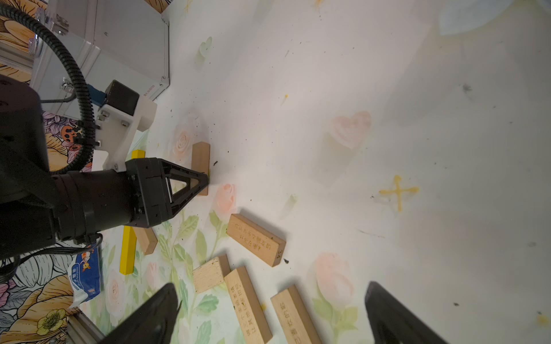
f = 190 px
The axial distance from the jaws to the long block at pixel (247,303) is 7 centimeters.
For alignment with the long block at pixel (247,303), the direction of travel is left.
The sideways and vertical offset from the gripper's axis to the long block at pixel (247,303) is 3 centimeters left and 12 centimeters down.
